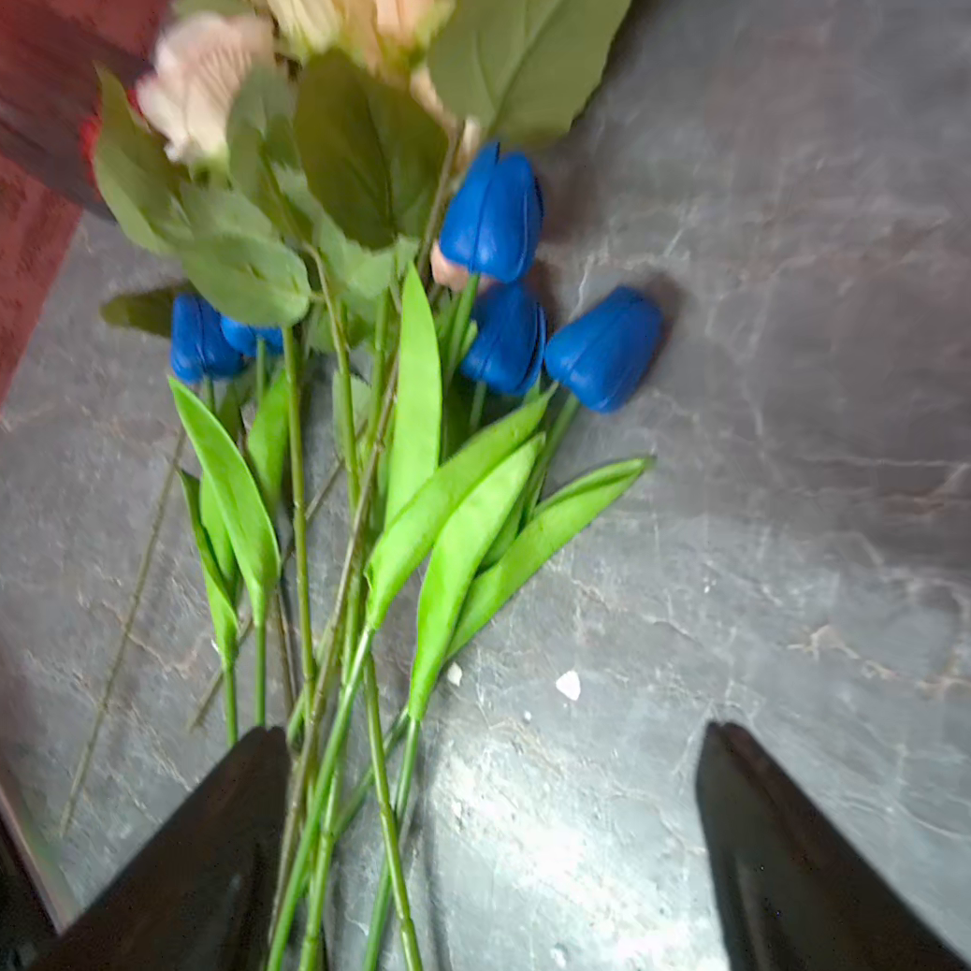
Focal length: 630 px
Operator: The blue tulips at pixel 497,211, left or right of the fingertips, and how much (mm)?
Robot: Right 3mm
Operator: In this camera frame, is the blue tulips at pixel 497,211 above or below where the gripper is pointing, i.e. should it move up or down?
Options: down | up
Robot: up
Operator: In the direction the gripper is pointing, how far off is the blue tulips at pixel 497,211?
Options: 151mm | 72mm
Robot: 151mm
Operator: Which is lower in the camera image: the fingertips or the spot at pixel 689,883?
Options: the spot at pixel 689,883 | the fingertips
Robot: the spot at pixel 689,883
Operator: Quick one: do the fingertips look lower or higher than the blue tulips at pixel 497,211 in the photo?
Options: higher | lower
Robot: lower
